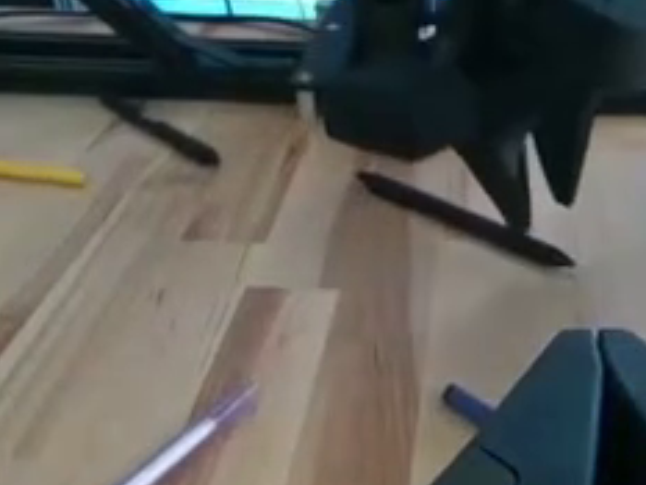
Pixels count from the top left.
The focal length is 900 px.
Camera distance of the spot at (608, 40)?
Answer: around 32.8 centimetres
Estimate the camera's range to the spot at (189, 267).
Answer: around 45.4 centimetres
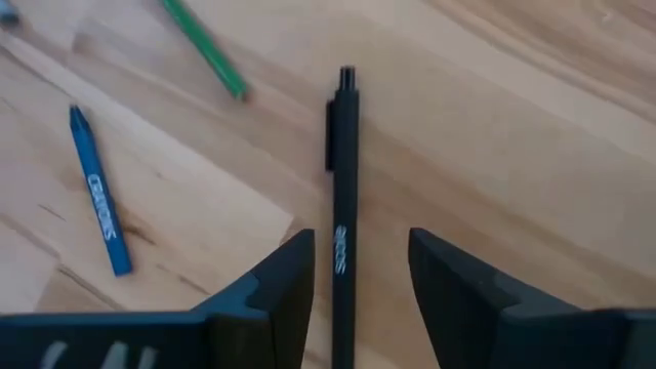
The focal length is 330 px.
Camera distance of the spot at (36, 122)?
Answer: around 17.3 centimetres
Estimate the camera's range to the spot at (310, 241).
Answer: around 9.4 centimetres
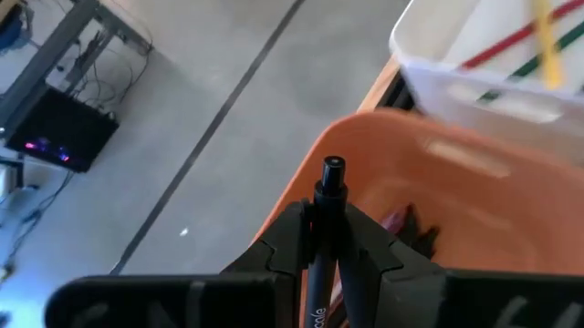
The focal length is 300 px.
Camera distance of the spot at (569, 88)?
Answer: around 19.3 centimetres
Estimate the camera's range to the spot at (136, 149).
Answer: around 204.1 centimetres
